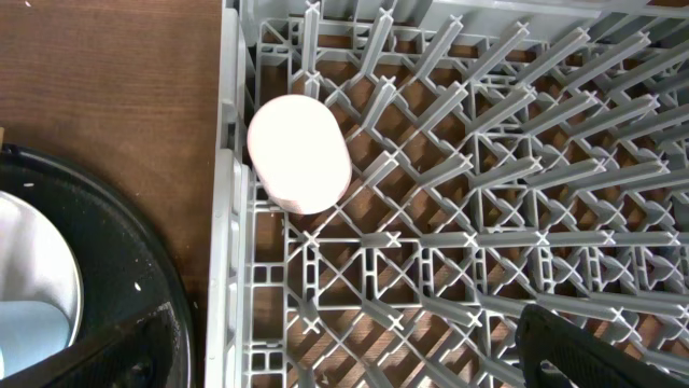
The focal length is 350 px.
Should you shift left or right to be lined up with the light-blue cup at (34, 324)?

left

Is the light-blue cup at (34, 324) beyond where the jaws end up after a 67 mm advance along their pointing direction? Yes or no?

yes

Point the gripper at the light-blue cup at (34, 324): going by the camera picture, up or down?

down

